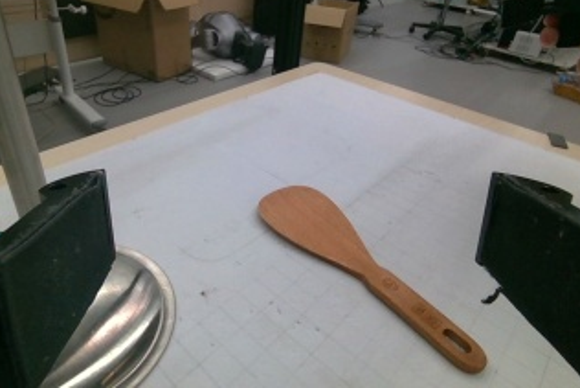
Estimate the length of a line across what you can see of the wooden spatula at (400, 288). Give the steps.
Real size: about 21.4 cm
Endpoints: (273, 193), (482, 349)
Apparent size = sqrt((482 - 273)^2 + (349 - 193)^2) = 261 px
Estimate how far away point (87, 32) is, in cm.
238.0
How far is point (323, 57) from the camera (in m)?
2.696
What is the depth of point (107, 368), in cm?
24.3
